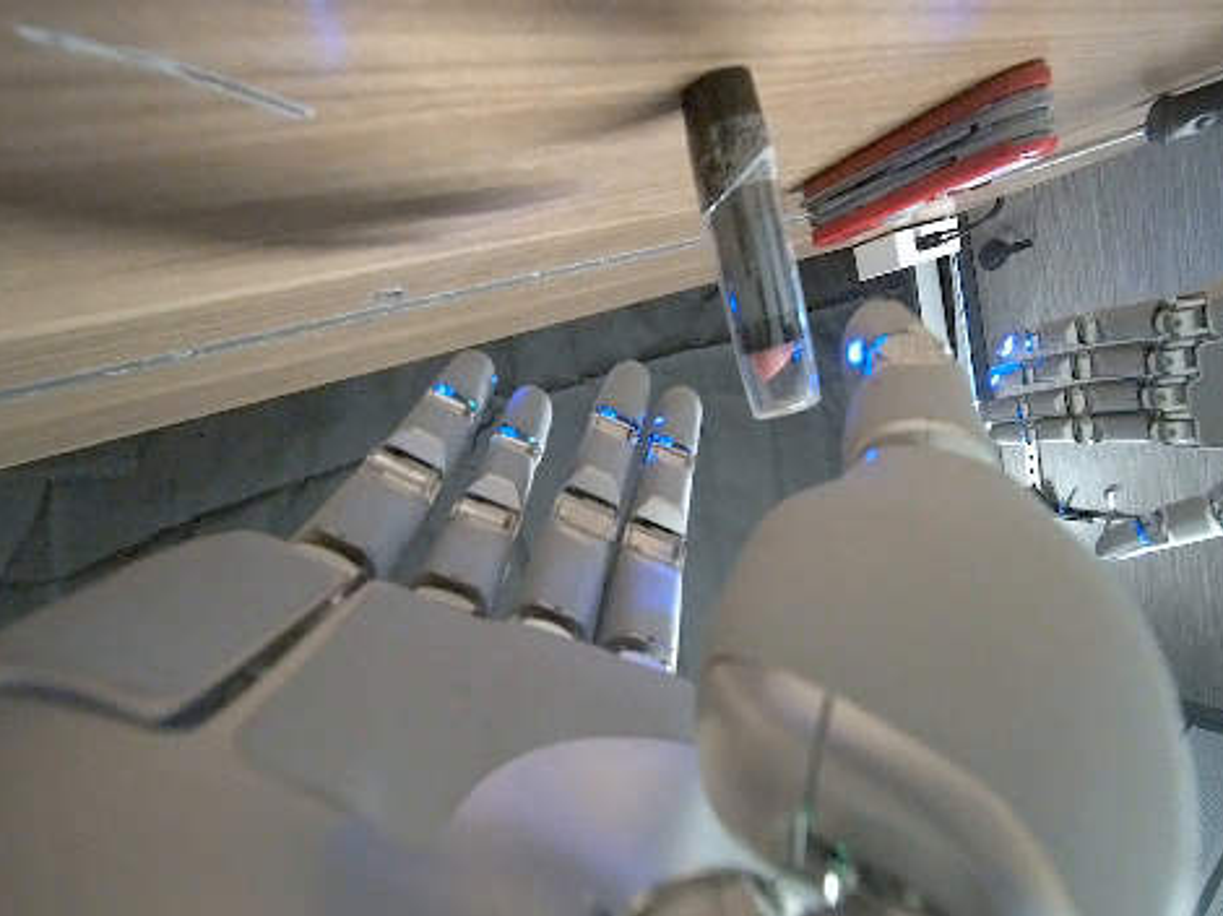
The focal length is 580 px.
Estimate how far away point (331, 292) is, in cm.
22.0
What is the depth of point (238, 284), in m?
0.179
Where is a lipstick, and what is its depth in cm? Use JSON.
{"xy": [755, 240], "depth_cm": 14.2}
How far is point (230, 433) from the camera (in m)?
0.524
